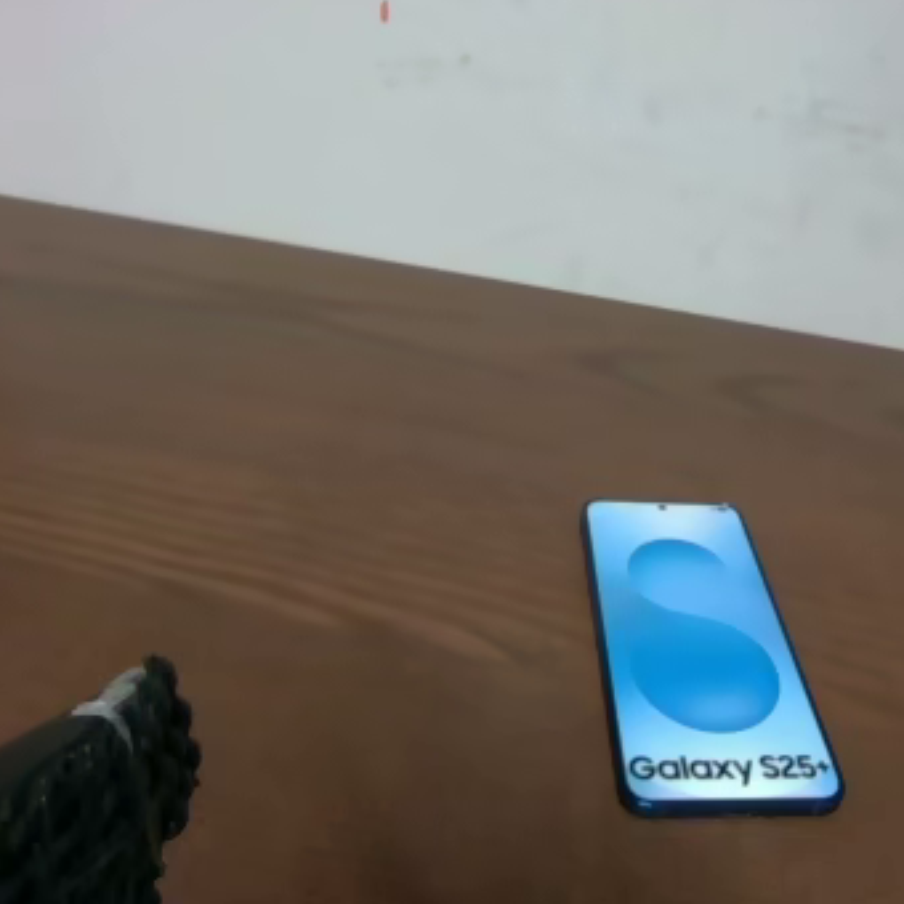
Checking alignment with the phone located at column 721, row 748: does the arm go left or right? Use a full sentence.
Relative to the end effector, the phone located at column 721, row 748 falls on the right.

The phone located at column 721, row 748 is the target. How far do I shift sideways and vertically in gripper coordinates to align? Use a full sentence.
The gripper should go 0.050 m to the right and 0.151 m down.

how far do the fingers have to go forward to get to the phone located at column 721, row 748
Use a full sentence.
Ignoring sideways offset, the phone located at column 721, row 748 is ahead of the fingertips along the gripper's axis by 0.142 m.

